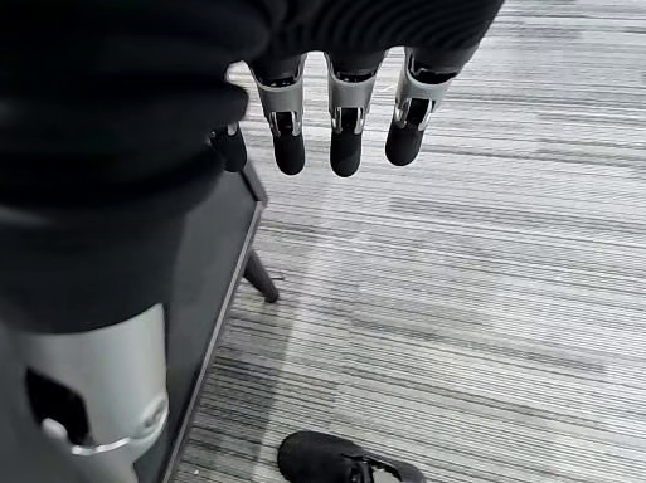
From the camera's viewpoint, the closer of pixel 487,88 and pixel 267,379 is pixel 267,379.
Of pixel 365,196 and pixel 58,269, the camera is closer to pixel 58,269.
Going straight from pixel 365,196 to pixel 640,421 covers 0.485 m.
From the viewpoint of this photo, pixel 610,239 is 0.599 m away.
